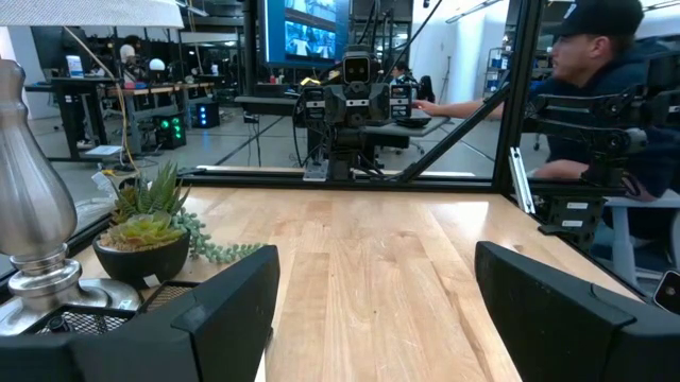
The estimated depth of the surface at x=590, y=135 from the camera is 74 centimetres.
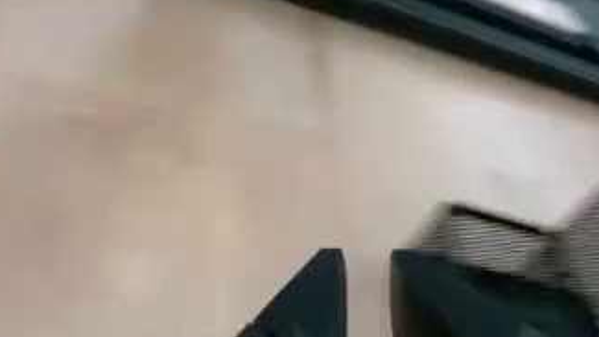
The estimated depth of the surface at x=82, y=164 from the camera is 22 centimetres.
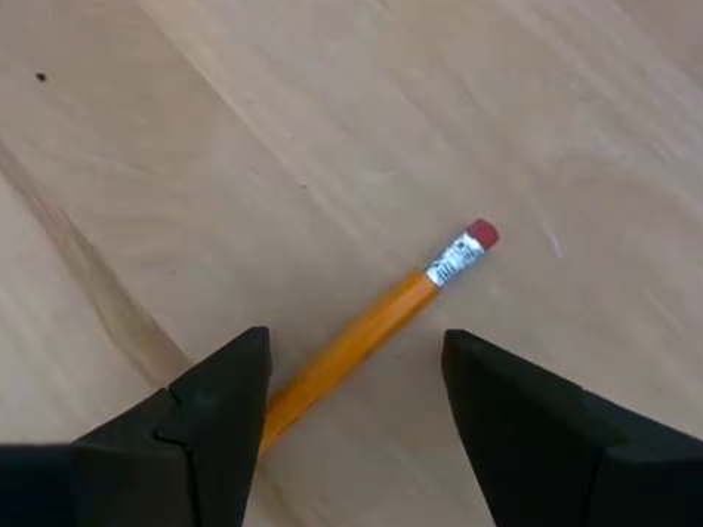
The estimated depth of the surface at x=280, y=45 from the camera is 11 centimetres.
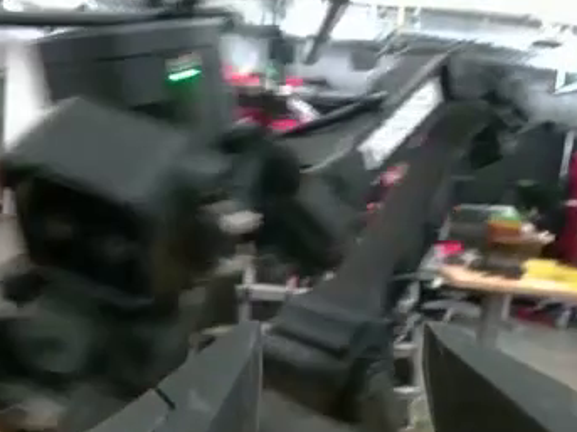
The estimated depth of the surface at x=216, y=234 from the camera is 17 centimetres.
